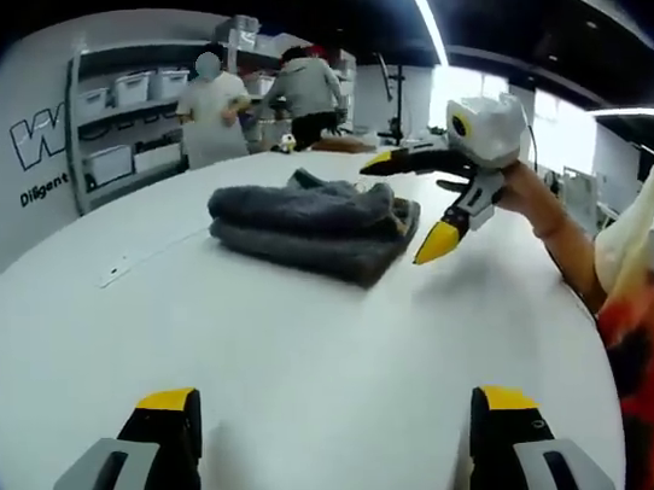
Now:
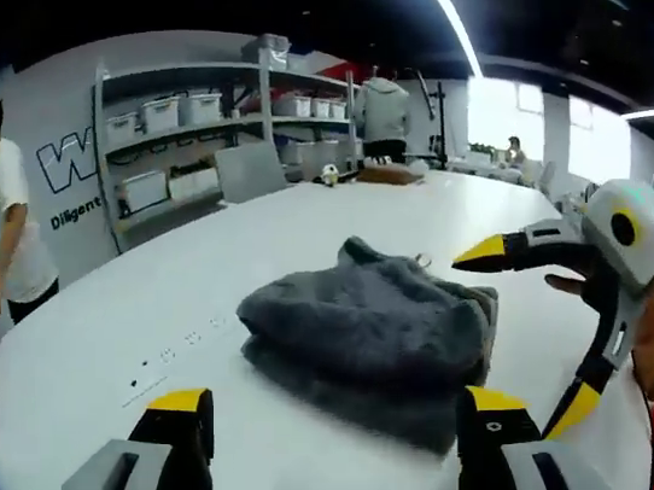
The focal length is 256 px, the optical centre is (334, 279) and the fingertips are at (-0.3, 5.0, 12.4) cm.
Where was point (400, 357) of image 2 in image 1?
[327, 208]
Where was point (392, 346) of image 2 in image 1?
[322, 204]
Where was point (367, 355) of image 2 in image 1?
[303, 209]
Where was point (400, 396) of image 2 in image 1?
[332, 241]
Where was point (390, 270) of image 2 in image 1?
[329, 190]
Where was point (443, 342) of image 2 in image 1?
[358, 200]
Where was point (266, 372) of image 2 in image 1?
[226, 243]
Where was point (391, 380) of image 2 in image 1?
[324, 229]
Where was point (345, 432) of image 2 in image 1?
[291, 274]
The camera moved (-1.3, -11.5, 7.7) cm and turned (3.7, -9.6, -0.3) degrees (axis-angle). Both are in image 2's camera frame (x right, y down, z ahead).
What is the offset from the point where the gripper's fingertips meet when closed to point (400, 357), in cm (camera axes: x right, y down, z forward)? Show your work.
Same point in image 1: (327, 208)
Lens distortion: small
With the camera's turn undone = (327, 208) rotated by (-3.7, 9.6, 0.3) degrees = (370, 225)
Disparity in y = 225 - 357 = -132 px
Pixels from centre = 225 - 279 = -54 px
Depth = (focal length * move down - pixels from centre * move ahead) / disparity = (256 * (-11.5) - (-54) * 7.7) / (-132) = (-2944 - (-415.8)) / (-132) = -2528.2 / (-132) = 19.2 cm
Right of the camera: about 5.2 cm
Down from the camera: about 6.2 cm
From the fingertips = (right, down, depth) - fingertips = (5.2, 6.2, 19.2) - (-0.3, 5.0, 12.4) = (5.5, 1.2, 6.8) cm
Between the fingers? no
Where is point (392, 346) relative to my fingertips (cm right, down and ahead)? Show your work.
Same point in image 1: (322, 204)
Lens distortion: small
With the camera's turn undone = (322, 204) rotated by (-3.7, 9.6, 0.3) degrees = (365, 221)
Disparity in y = 221 - 346 = -125 px
Pixels from centre = 221 - 279 = -58 px
Depth = (focal length * move down - pixels from centre * move ahead) / disparity = (256 * (-11.5) - (-58) * 7.7) / (-125) = (-2944 - (-446.6)) / (-125) = -2497.4 / (-125) = 20.0 cm
Right of the camera: about 4.7 cm
Down from the camera: about 5.5 cm
From the fingertips = (right, down, depth) - fingertips = (4.7, 5.5, 20.0) - (-0.3, 5.0, 12.4) = (5.0, 0.5, 7.6) cm
Between the fingers? no
